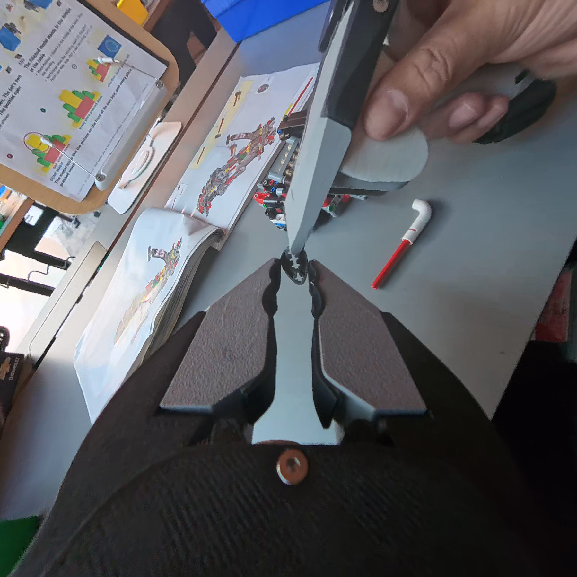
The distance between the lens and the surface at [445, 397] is 6.6 cm.
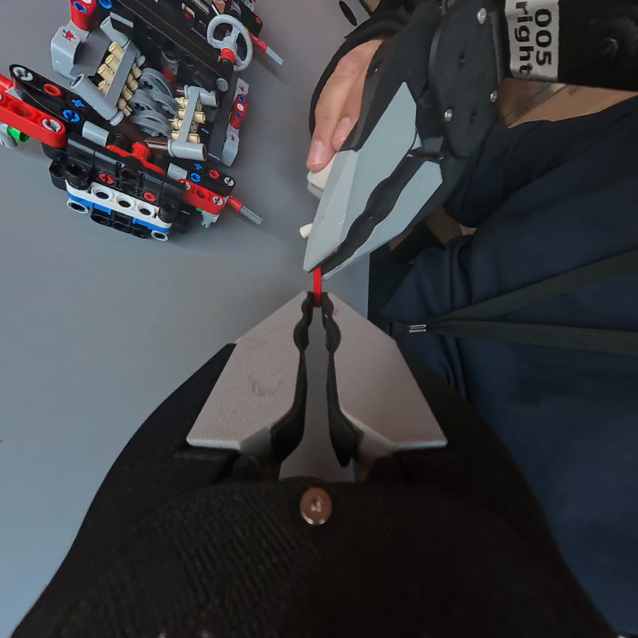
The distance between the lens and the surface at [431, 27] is 12.6 cm.
